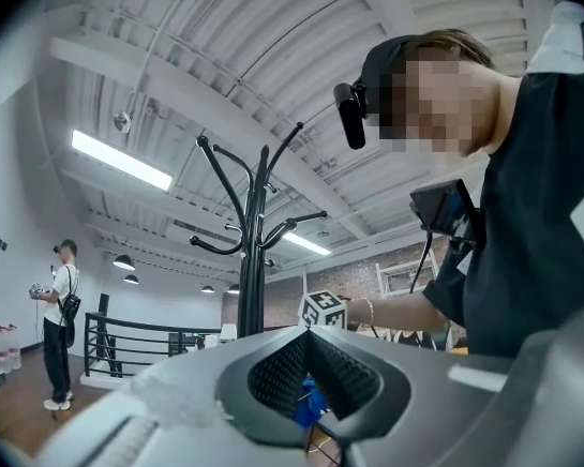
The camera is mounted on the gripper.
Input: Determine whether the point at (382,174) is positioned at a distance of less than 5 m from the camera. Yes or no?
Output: yes
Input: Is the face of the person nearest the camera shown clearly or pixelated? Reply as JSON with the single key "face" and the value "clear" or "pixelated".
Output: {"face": "pixelated"}
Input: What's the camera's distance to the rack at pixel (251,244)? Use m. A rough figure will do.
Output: 0.3
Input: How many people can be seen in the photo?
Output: Two people
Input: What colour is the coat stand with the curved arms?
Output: Black
